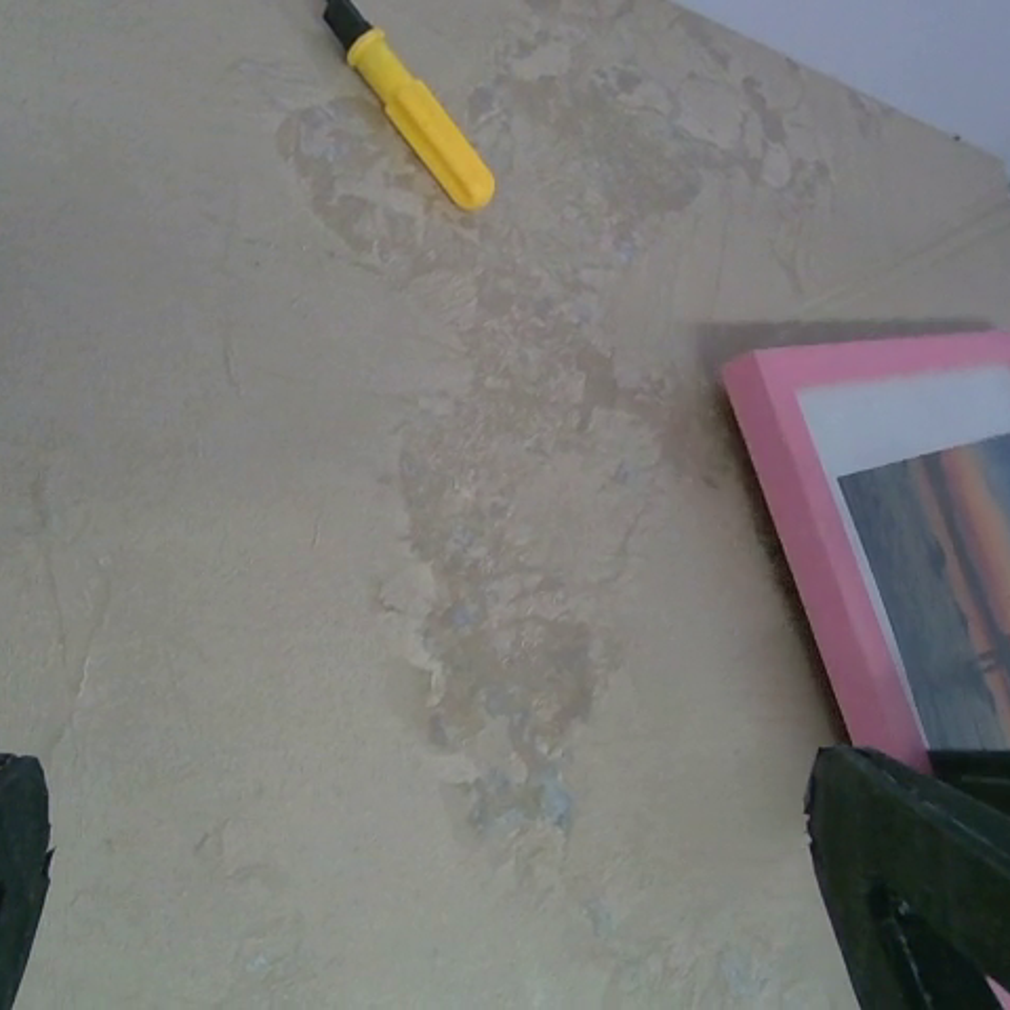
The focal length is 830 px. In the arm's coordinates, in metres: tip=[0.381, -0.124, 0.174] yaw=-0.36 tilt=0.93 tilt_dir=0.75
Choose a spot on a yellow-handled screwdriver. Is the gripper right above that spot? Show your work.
Yellow-handled screwdriver: at (411, 106)
Spot straight below the gripper: (138, 809)
Offset right in the image ≈ 0.074 m
Offset up in the image ≈ 0.268 m
Image right, in the arm's axes = (cos(yaw), sin(yaw)) = (cos(-0.36), sin(-0.36)) = (0.936, -0.352)
Image up, in the arm's axes = (-sin(yaw), cos(yaw)) = (0.352, 0.936)
Move = offset right * image right + offset up * image up = 0.074 * (0.936, -0.352) + 0.268 * (0.352, 0.936) = (0.164, 0.225) m
Target = tip + move = (0.381, -0.124) + (0.164, 0.225) = (0.545, 0.101) m
Distance to move = sqrt(0.164^2 + 0.225^2) = 0.278 m
Lined up (within 0.02 m)? 0.278 >= 0.02, so no
